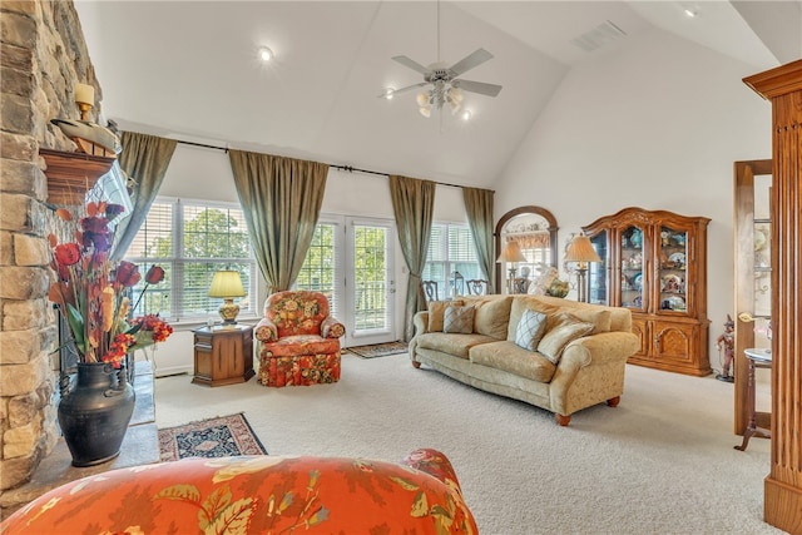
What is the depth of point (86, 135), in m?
1.891
